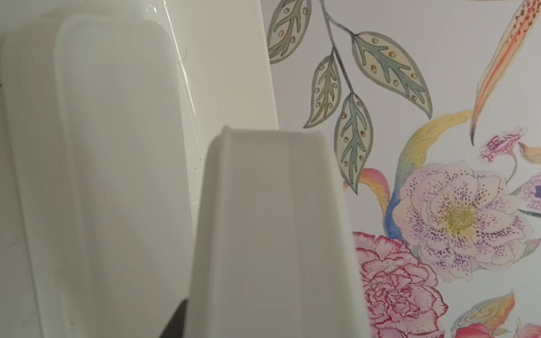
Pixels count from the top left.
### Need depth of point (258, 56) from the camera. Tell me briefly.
Around 256 mm.

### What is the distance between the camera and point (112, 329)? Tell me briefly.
Estimated at 154 mm.

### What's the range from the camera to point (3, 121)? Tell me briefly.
130 mm from the camera.

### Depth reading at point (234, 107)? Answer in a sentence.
It's 279 mm away.

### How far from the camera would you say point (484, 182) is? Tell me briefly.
Roughly 338 mm.

